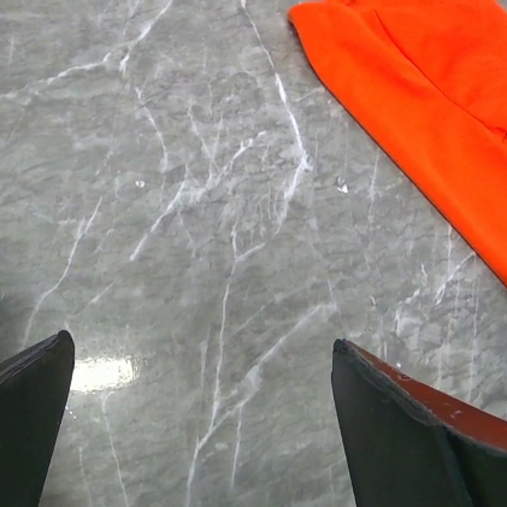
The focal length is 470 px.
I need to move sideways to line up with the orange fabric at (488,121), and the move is 25.7 cm to the right.
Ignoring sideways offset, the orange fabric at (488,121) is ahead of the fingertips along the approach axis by 33.0 cm.
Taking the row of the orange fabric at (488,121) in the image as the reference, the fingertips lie below it.
